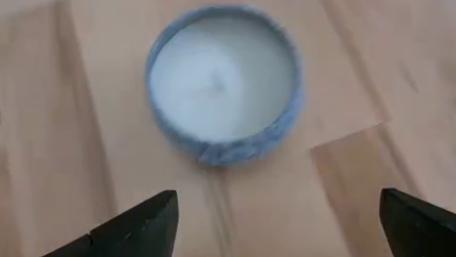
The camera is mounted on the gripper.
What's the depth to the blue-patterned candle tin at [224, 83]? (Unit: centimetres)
Around 13.1 centimetres
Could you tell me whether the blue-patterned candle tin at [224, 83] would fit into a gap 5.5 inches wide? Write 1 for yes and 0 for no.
1
